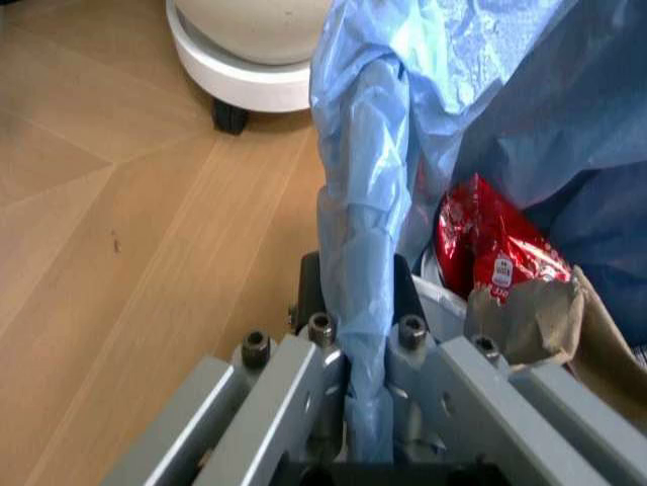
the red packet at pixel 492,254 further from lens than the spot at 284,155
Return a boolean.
False
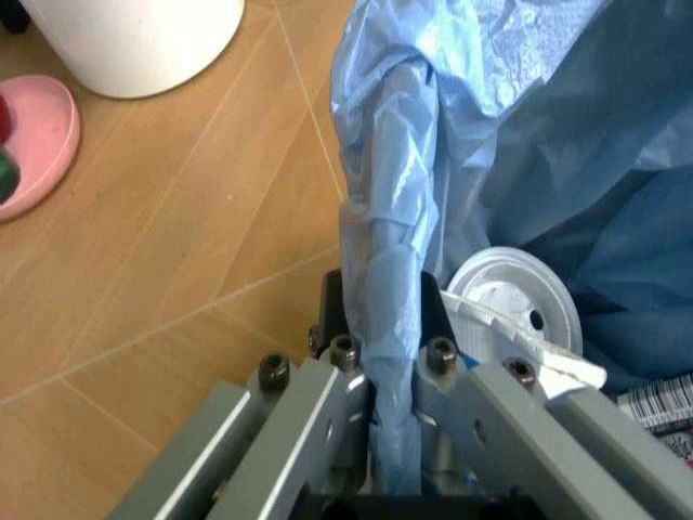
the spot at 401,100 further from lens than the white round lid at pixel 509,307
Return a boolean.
False
